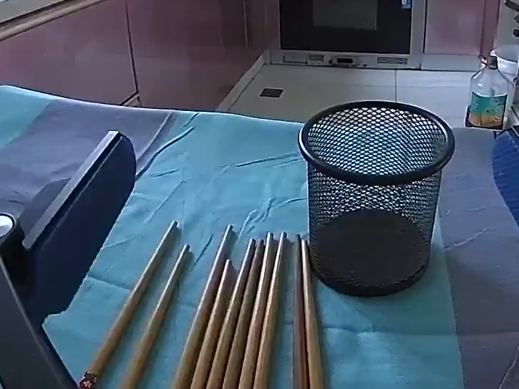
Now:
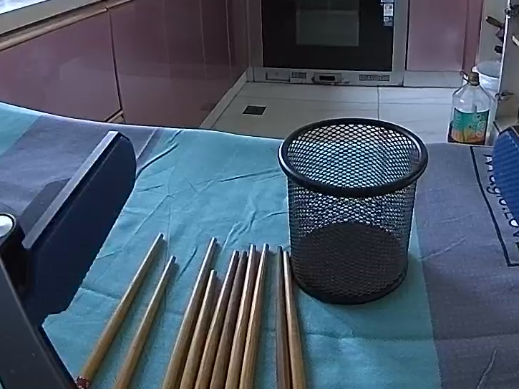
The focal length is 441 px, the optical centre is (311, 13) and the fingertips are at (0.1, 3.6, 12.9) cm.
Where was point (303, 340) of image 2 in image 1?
[321, 334]
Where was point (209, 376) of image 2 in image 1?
[222, 372]
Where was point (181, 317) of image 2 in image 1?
[194, 309]
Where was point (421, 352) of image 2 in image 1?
[444, 348]
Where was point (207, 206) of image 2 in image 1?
[223, 193]
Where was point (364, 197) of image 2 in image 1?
[387, 184]
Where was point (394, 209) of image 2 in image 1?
[417, 197]
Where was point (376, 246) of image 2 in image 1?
[398, 236]
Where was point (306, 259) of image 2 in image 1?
[324, 249]
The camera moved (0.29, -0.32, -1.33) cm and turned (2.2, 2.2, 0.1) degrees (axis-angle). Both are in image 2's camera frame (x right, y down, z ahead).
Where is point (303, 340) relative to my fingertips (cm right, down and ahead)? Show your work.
In image 1: (321, 334)
Lens distortion: too large to triangulate
Estimated depth ≈ 20.5 cm
Right of the camera ≈ -0.5 cm
Down from the camera ≈ 19.0 cm
From the fingertips = (right, down, depth) - fingertips = (-0.5, 19.0, 20.5) - (0.1, 3.6, 12.9) = (-0.6, 15.4, 7.6) cm
Is that point where the fingertips would close? no
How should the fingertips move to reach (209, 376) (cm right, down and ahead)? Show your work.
In image 1: (222, 372)
Lens distortion: too large to triangulate
Estimated depth ≈ 17.1 cm
Right of the camera ≈ -5.5 cm
Down from the camera ≈ 19.4 cm
From the fingertips = (right, down, depth) - fingertips = (-5.5, 19.4, 17.1) - (0.1, 3.6, 12.9) = (-5.6, 15.8, 4.2) cm
Is that point where the fingertips would close? no
